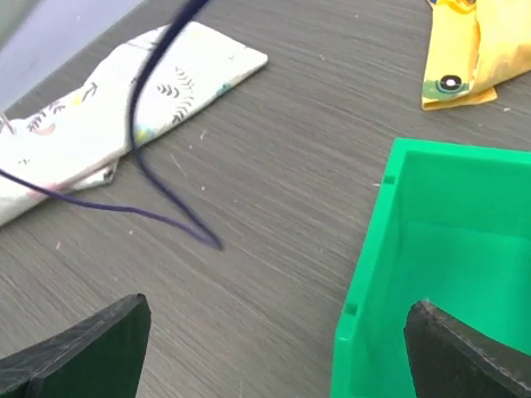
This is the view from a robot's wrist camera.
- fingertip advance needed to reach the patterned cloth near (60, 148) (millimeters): 289
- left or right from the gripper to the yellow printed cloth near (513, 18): right
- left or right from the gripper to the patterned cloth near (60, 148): left
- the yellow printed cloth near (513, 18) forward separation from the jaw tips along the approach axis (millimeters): 356
